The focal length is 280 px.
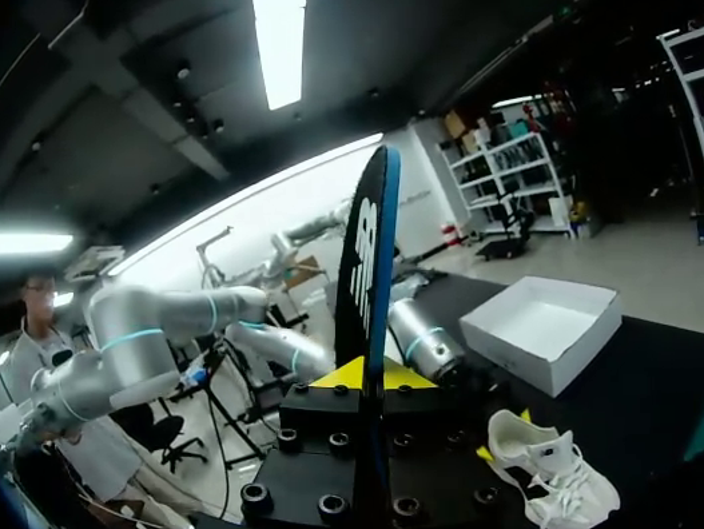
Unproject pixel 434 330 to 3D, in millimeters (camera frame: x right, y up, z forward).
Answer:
(165, -134, 542)

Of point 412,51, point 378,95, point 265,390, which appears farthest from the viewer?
point 378,95

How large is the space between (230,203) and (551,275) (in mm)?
4838

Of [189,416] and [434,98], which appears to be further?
[434,98]

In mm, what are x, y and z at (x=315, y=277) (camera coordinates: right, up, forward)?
(-610, -213, 4755)

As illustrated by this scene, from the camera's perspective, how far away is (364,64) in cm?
349.6

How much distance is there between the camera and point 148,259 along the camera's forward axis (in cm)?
450.0

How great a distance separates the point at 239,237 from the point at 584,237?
5279 millimetres

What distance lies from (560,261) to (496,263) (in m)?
1.003

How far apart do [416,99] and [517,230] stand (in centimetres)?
321.6

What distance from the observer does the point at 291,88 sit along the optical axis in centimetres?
196.6

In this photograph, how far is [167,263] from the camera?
14.980 ft

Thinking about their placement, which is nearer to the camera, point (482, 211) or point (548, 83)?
point (548, 83)

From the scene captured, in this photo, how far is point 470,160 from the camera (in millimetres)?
4491

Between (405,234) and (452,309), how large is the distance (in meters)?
4.105

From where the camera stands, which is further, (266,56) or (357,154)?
(357,154)

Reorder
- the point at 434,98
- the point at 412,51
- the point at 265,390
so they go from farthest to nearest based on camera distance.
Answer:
the point at 434,98
the point at 412,51
the point at 265,390

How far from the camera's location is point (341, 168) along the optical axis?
490.0 cm

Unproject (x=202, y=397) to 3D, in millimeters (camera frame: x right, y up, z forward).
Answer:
(-1636, -1425, 2505)

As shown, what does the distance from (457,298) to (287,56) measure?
5.960ft

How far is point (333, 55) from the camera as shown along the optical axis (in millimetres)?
3000

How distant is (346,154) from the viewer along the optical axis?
485.4cm

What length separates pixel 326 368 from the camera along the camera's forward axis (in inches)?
23.46
